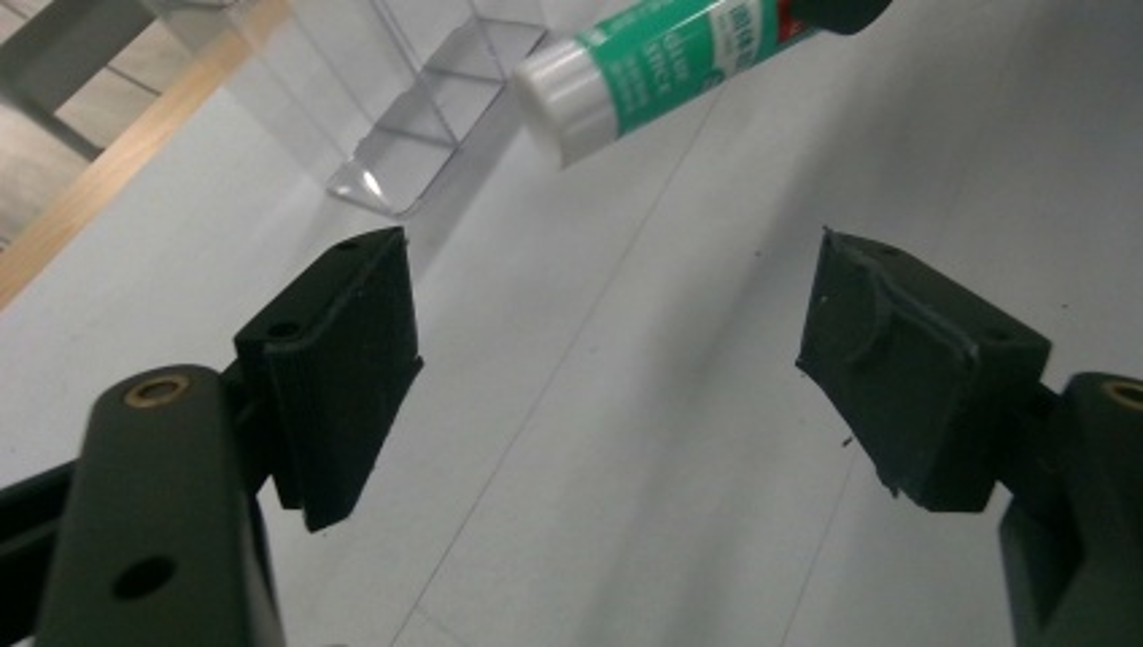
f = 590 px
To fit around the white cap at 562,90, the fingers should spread 2 cm.
